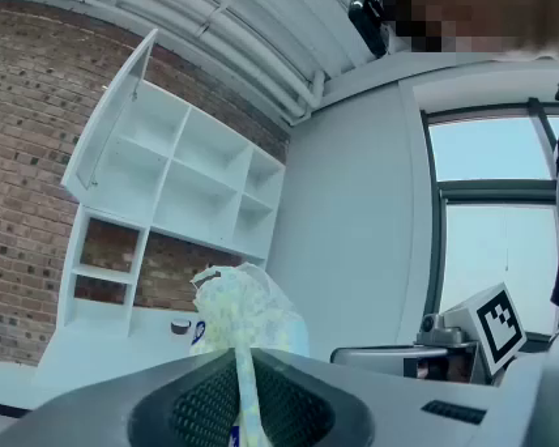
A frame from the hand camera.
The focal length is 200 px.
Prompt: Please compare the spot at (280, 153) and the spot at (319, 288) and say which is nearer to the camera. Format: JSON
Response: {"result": "spot at (319, 288)"}

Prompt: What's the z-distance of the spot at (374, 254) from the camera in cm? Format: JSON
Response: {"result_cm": 117.5}

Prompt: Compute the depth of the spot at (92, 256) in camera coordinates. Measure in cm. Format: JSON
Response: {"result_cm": 73.5}

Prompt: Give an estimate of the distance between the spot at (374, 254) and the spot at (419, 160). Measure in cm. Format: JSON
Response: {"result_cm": 68.9}

